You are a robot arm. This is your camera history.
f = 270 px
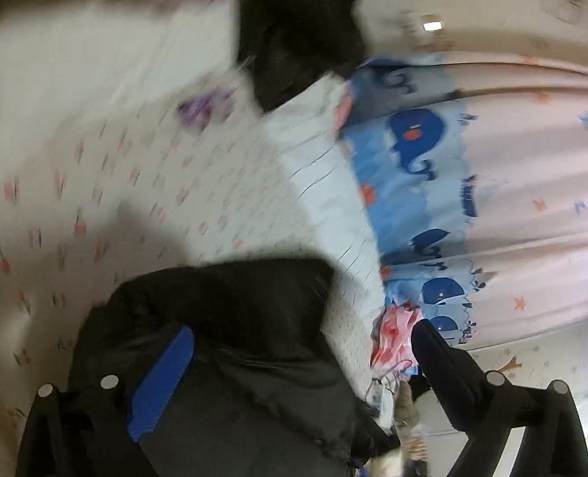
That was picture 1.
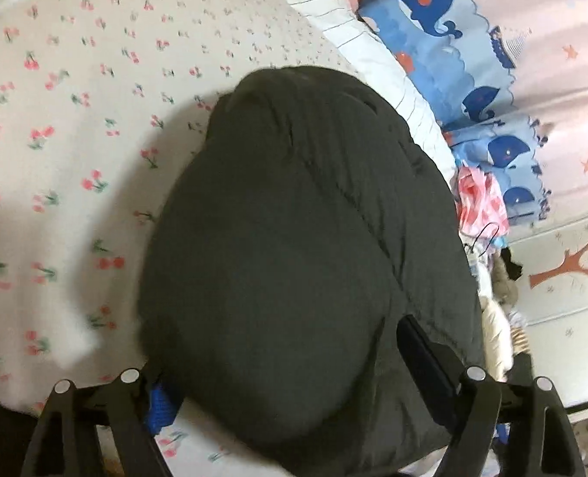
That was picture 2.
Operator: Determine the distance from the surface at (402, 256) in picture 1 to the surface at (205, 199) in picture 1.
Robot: ~107.7 centimetres
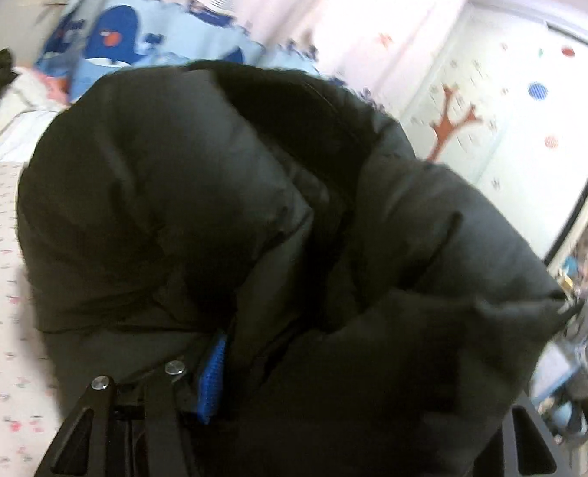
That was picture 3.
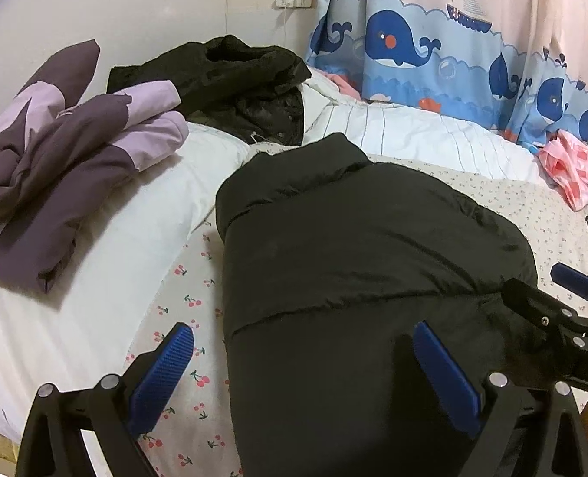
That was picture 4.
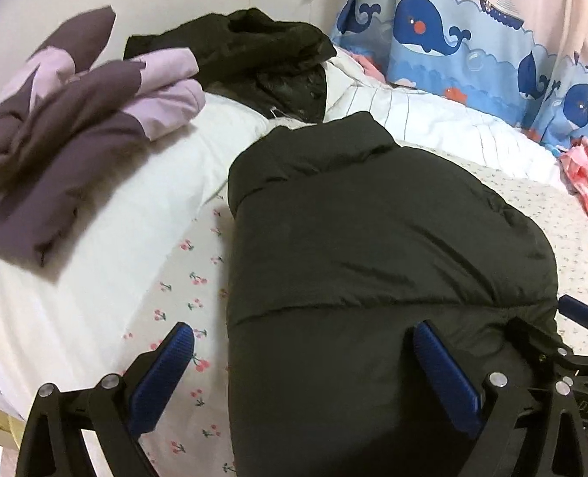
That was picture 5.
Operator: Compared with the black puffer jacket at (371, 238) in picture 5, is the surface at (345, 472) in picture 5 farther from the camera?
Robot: No.
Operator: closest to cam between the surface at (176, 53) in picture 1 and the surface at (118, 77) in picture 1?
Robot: Going with the surface at (118, 77) in picture 1.
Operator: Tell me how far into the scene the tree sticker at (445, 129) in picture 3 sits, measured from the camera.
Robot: About 130.7 centimetres from the camera.
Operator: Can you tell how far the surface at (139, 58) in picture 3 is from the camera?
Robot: Roughly 65.5 centimetres.
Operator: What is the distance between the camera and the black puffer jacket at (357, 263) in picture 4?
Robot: The depth is 15.4 centimetres.
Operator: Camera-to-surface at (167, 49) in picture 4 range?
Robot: The surface at (167, 49) in picture 4 sits about 63.2 centimetres away.
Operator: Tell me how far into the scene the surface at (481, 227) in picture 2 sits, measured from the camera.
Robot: About 84.4 centimetres.
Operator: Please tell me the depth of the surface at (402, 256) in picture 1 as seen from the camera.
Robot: The depth is 117.5 centimetres.
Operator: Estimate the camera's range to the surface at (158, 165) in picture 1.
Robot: About 23.1 centimetres.
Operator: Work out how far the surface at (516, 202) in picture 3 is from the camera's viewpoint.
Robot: Somewhere near 98.7 centimetres.
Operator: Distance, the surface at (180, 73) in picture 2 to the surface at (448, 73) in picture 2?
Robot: My estimate is 105.8 centimetres.
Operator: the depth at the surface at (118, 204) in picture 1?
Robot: The camera is 18.4 centimetres from the surface at (118, 204) in picture 1.
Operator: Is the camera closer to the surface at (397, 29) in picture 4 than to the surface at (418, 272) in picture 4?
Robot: No.
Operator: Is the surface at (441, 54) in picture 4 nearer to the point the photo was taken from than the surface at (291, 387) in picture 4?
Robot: No.
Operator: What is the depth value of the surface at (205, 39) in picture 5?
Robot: That's 45.3 centimetres.
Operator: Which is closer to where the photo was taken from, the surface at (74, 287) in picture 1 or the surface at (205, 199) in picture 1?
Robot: Pretty sure it's the surface at (74, 287) in picture 1.
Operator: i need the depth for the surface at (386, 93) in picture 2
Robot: Its depth is about 62.3 centimetres.
